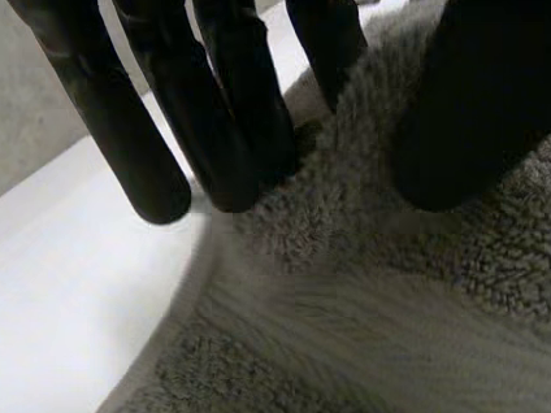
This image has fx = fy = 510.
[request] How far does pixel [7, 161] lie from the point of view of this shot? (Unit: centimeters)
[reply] It's roughly 52.5 cm from the lens.
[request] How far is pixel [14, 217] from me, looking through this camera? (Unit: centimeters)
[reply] I'd estimate 41.6 cm.
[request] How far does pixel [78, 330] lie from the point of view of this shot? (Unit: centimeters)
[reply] Pixel [78, 330] sits about 21.2 cm away.
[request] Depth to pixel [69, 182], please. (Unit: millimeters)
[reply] The camera is 424 mm from pixel [69, 182].
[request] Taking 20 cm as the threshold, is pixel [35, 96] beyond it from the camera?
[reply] Yes.
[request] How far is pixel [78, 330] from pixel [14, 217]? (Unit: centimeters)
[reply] Best guess: 24.4 cm.
